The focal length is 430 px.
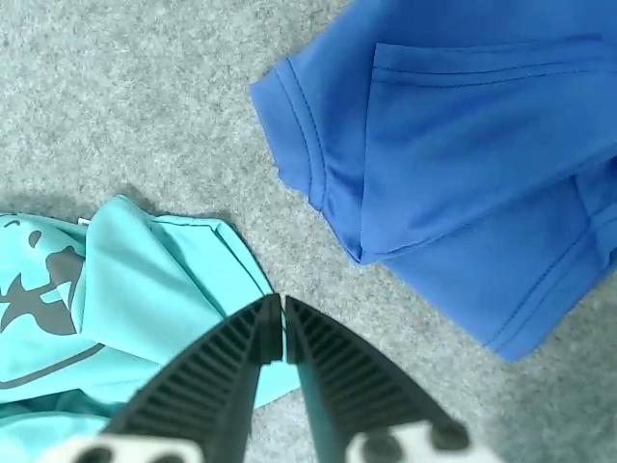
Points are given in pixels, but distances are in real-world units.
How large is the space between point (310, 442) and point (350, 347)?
188 millimetres

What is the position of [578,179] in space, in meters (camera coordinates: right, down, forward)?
(0.131, -0.025, 0.211)

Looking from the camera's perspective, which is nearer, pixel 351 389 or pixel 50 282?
pixel 351 389

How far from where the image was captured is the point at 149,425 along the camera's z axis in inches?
3.18

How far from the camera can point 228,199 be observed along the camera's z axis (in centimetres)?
25.4

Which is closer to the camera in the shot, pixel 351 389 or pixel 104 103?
pixel 351 389

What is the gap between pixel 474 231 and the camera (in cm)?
22.3

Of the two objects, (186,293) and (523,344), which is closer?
(523,344)

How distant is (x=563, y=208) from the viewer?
214 millimetres

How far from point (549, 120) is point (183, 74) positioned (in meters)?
0.20

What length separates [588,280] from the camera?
0.704 feet

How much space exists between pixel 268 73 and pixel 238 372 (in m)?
0.17

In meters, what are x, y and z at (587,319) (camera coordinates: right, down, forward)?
(0.143, 0.045, 0.223)

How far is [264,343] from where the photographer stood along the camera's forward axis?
0.390 ft

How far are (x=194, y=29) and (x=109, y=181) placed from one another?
0.10 meters

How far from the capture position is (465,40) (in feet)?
0.70

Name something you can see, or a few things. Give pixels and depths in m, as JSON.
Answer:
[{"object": "blue shirt", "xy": [463, 164], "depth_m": 0.215}, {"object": "teal shirt", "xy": [107, 289], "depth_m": 0.233}]

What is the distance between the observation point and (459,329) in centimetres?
23.8
